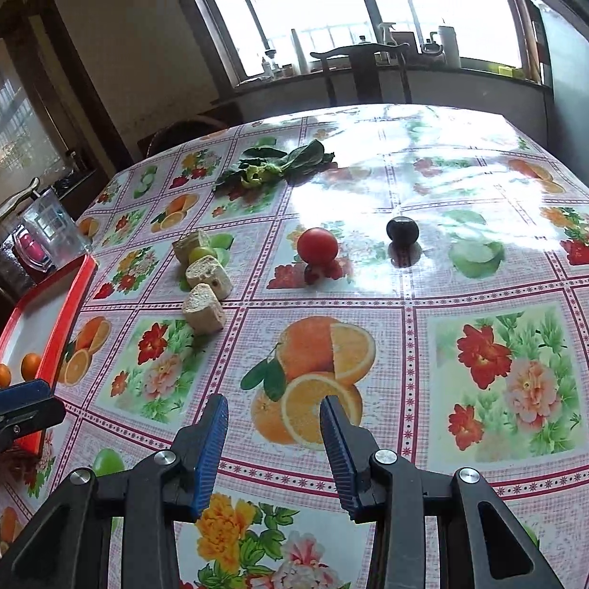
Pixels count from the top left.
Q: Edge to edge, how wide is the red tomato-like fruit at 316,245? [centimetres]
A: 3.3 cm
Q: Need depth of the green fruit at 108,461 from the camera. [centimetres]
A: 17.5 cm
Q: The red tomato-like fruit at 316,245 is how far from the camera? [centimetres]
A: 21.7 cm
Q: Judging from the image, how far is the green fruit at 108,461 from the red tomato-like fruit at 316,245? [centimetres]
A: 22.8 cm
